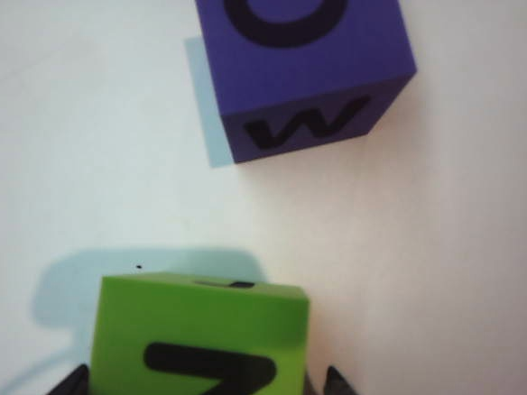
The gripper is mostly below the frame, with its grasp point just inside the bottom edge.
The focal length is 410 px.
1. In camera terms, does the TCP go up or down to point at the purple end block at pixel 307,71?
up
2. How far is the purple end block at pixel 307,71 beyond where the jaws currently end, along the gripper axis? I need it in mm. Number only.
43
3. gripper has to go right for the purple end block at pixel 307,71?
yes
